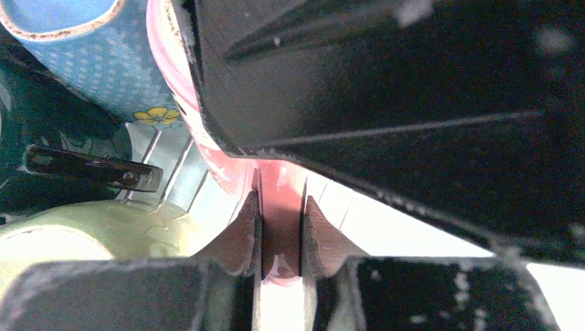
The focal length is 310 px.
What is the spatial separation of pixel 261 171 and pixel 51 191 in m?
0.110

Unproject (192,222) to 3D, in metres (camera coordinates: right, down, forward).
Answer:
(-0.067, 0.038, 0.209)

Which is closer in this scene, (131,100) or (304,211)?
(304,211)

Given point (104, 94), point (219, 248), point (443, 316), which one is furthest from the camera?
point (104, 94)

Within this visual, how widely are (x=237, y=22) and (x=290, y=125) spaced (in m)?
0.019

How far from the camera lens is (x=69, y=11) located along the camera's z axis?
10.8cm

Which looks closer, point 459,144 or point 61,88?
point 459,144

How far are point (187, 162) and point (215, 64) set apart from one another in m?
0.174

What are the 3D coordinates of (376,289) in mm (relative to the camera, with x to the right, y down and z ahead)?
(9, 13, 32)

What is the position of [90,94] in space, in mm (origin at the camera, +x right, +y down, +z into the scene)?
(-95, -34, 146)

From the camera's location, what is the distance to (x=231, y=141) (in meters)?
0.072

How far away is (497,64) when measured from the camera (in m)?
0.031

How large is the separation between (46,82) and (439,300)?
0.185m

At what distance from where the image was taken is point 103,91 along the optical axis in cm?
14.1

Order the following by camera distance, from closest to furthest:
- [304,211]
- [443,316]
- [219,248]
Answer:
[443,316]
[219,248]
[304,211]

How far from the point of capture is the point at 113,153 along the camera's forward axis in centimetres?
18.3

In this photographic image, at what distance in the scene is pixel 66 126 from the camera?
5.85 inches

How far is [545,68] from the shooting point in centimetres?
2.9

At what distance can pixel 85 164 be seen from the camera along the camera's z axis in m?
0.142

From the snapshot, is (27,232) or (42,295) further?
(27,232)

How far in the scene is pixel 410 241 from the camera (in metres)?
0.251

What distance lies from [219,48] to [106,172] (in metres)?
0.126

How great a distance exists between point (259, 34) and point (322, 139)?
1.9cm
